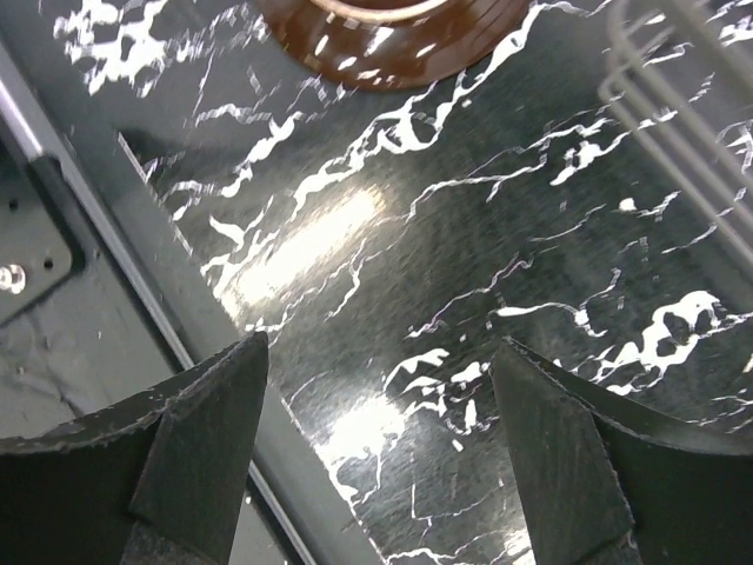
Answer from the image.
Question: How far is the glossy red-brown plate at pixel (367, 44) from the end of the gripper fingers?
A) 70 centimetres
B) 142 centimetres
C) 34 centimetres
D) 17 centimetres
Answer: D) 17 centimetres

